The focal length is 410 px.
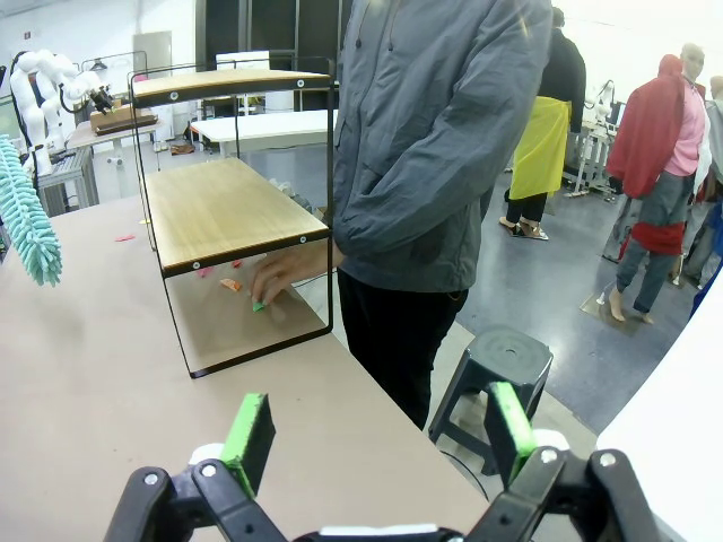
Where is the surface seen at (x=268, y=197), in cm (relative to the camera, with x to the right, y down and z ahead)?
(-13.5, -12.6, 57.3)

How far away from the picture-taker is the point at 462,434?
1.323 metres

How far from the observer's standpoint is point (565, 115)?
2.458 m

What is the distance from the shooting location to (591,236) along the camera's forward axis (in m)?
3.111

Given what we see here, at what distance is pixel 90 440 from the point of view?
0.376 metres

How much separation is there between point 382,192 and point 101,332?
0.475 meters

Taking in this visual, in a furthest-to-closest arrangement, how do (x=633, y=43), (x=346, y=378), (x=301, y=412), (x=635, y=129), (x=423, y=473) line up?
(x=633, y=43) → (x=635, y=129) → (x=346, y=378) → (x=301, y=412) → (x=423, y=473)

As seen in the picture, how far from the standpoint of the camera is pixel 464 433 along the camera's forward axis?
4.323 feet

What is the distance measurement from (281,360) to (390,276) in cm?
25.8

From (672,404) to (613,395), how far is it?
1387 millimetres

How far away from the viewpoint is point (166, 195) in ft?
1.923

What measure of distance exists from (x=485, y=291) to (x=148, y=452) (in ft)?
7.078

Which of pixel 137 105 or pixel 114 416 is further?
pixel 114 416

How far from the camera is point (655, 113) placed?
4.910 feet

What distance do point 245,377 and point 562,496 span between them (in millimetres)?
456

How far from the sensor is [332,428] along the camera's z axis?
435 millimetres

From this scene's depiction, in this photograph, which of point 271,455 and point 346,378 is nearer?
point 271,455

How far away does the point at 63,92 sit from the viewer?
66.04 inches

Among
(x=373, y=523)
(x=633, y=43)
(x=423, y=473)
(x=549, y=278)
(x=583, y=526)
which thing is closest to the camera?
(x=583, y=526)

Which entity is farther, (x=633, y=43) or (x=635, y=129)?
(x=633, y=43)

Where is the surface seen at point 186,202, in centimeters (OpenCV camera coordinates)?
(-25.7, -12.0, 55.5)

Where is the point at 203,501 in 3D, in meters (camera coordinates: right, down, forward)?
(-0.040, 0.055, 0.087)

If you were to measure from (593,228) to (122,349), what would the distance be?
377.1cm
